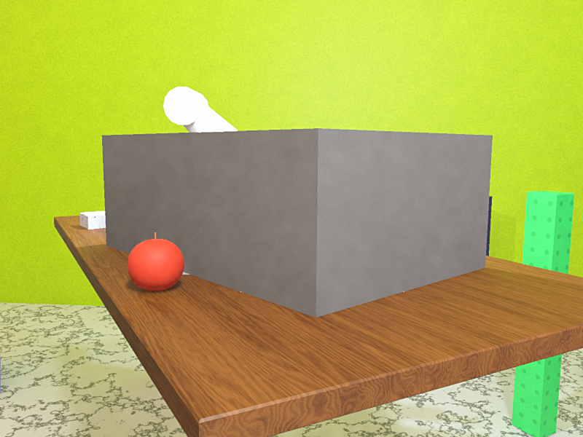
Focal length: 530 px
Operator: quick q: the spot at pixel (138, 173) farther from cam than the spot at pixel (253, 262)? (Y/N)
Robot: Y.
Operator: quick q: the spot at pixel (134, 261) farther from cam than the spot at pixel (84, 430)? (Y/N)
Robot: N.
Operator: quick q: the spot at pixel (332, 221) farther from cam than the spot at pixel (479, 229)? (Y/N)
Robot: N.
Operator: the depth at the spot at pixel (49, 368)? I need it in centimeters.
Robot: About 260.3 cm.
